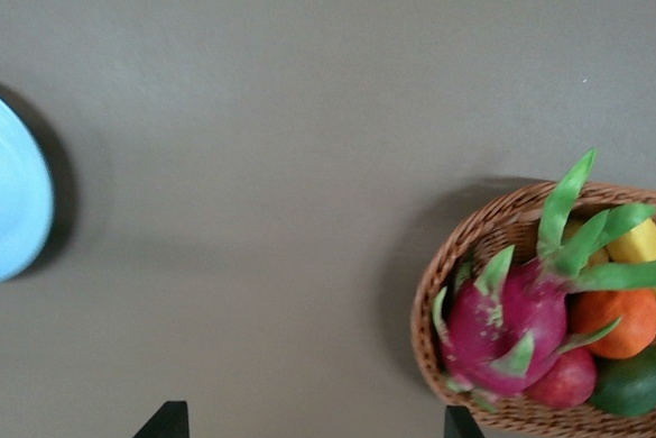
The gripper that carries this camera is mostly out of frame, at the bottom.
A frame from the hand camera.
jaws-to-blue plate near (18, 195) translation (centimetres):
29.9 to the left, 10.6 up and 25.3 forward
